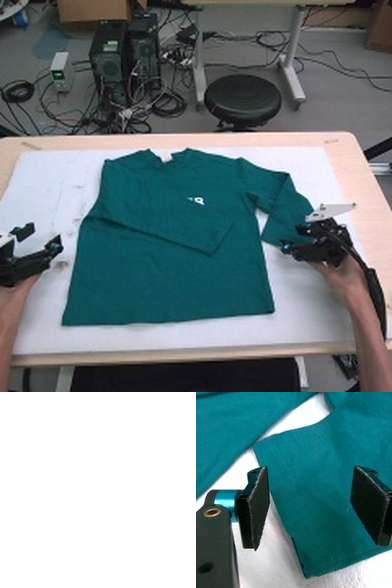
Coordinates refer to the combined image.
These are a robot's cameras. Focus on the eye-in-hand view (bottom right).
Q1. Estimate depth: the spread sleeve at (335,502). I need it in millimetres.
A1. 117 mm.

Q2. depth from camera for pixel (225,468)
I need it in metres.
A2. 0.130 m.

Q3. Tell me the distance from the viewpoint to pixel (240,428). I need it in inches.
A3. 5.7 in.

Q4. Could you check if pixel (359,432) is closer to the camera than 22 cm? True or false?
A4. True.

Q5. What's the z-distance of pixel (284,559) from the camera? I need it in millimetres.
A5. 106 mm.

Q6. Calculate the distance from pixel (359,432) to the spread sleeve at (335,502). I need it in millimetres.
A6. 58 mm.

